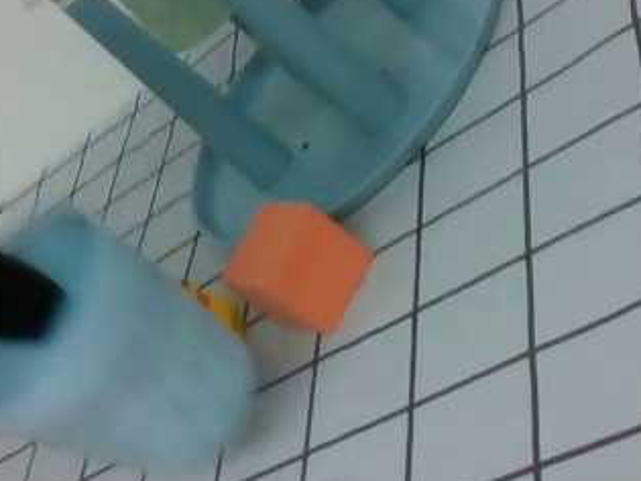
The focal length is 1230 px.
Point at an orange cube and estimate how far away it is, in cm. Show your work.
Pixel: (298, 270)
Endpoints: (245, 235), (353, 297)
Span in pixels = sqrt((353 - 245)^2 + (297 - 235)^2) = 125 px
True span: about 4.4 cm
Depth = focal length * true span / span in pixels = 1230 * 4.4 / 125 = 43.3 cm
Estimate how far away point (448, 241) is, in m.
0.41
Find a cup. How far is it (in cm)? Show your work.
Pixel: (119, 349)
Endpoints: (57, 445), (164, 274)
Span in pixels = sqrt((164 - 57)^2 + (445 - 274)^2) = 202 px
True span: about 5.9 cm
Depth = focal length * true span / span in pixels = 1230 * 5.9 / 202 = 35.9 cm
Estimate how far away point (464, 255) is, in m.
0.40
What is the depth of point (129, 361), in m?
0.35
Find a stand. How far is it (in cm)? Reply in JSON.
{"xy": [432, 29], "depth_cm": 48.3}
